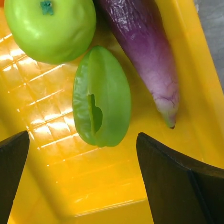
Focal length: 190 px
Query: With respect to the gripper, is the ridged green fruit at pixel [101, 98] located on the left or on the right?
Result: Right.
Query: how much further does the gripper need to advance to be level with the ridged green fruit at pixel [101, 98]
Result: Around 3.6 cm.
